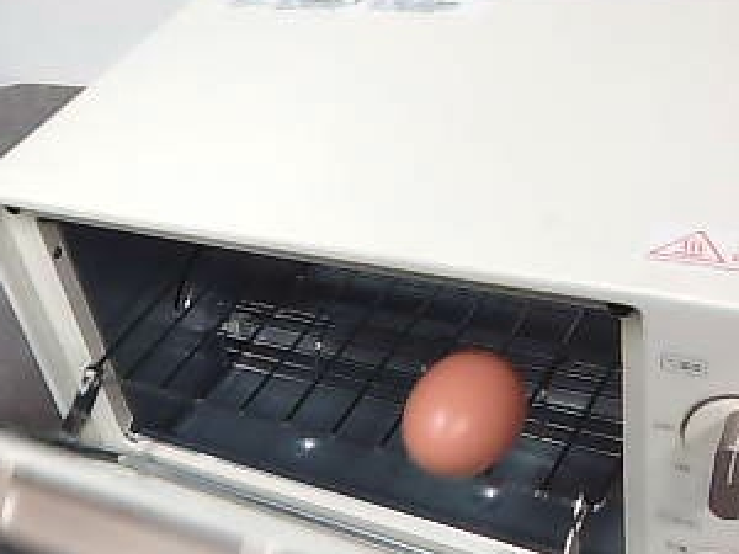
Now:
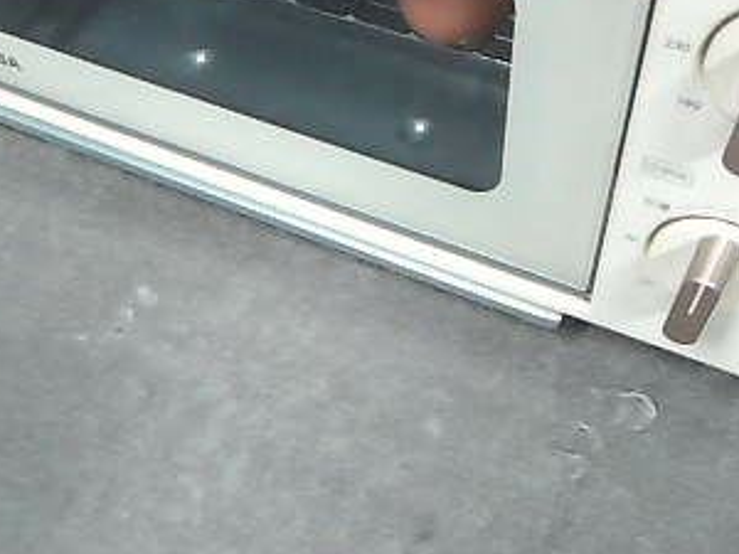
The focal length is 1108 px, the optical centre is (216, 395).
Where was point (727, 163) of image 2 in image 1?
[714, 510]
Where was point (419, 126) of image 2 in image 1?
[490, 493]
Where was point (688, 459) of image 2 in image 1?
out of view
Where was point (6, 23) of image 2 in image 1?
[155, 423]
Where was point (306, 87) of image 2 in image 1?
[393, 465]
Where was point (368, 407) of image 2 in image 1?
out of view
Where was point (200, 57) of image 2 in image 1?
[306, 445]
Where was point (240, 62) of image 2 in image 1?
[338, 448]
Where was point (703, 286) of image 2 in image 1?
out of view
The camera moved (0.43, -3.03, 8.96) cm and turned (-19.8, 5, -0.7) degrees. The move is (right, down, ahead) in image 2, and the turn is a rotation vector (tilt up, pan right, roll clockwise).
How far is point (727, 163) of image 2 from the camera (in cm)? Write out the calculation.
In image 1: (714, 510)
Lens distortion: small
With the camera's turn undone = (714, 510) rotated by (19.8, -5, 0.7) degrees = (612, 129)
Shift in x = 612 - 727 = -115 px
Pixels from centre = 612 - 216 = 396 px
Depth = (focal length * move right - pixels from centre * move ahead) / shift = (1108 * 0.43 - 396 * 8.96) / (-115) = (476.44 - 3548.16) / (-115) = -3071.72 / (-115) = 26.7 cm
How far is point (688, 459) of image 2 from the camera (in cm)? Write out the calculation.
In image 1: out of view, so can't triangulate
Depth: about 37.2 cm
